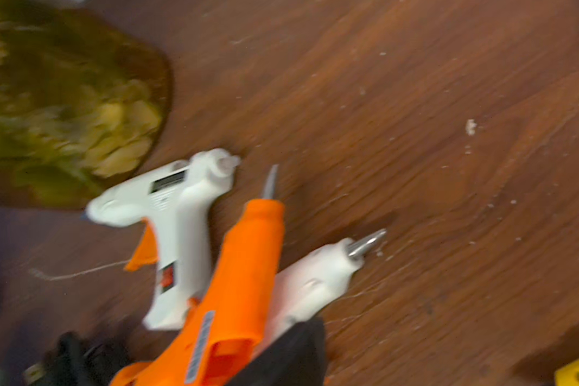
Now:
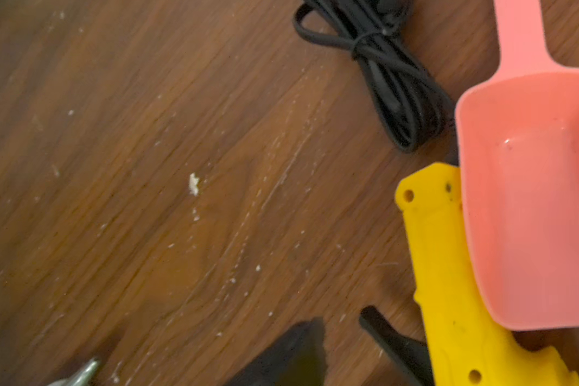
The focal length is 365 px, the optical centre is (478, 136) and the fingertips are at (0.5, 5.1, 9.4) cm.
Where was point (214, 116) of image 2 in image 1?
[496, 83]
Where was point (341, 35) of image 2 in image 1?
out of view
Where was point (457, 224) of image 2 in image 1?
out of view
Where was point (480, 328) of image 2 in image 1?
out of view
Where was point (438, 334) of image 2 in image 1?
out of view
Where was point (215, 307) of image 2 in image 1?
[472, 222]
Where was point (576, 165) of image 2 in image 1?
out of view
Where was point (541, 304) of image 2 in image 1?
out of view
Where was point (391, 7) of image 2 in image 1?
out of view
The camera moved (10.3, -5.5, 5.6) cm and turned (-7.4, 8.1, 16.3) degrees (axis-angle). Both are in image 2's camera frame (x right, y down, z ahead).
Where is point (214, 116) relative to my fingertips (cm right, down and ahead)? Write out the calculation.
In image 1: (496, 83)
Lens distortion: small
Without the rotation = (496, 83) rotated by (7.4, -8.1, -16.3) degrees = (422, 38)
Disparity in x = 422 - 214 = 208 px
Pixels from centre = 422 - 478 = -56 px
Depth = (focal length * move right - pixels from centre * move ahead) / disparity = (365 * 10.3 - (-56) * 5.6) / 208 = (3759.5 - (-313.6)) / 208 = 4073.1 / 208 = 19.6 cm
Right of the camera = (x - centre x) * depth / focal length = (214 - 478) * 19.6 / 365 = -14.2 cm
Down from the camera = (y - centre y) * depth / focal length = (116 - 136) * 19.6 / 365 = -1.1 cm
From the fingertips = (right, down, depth) - fingertips = (-14.2, -1.1, 19.6) - (0.5, 5.1, 9.4) = (-14.7, -6.2, 10.2) cm
If I closed now, would that point be between the fingertips? no
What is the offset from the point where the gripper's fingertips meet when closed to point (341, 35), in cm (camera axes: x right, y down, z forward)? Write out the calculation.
In image 1: out of view, so can't triangulate
Depth by eye ≈ 16.7 cm
Right of the camera ≈ -6.3 cm
Down from the camera ≈ -4.3 cm
From the fingertips = (right, down, depth) - fingertips = (-6.3, -4.3, 16.7) - (0.5, 5.1, 9.4) = (-6.8, -9.4, 7.3) cm
If I closed now, would that point be between the fingertips? no
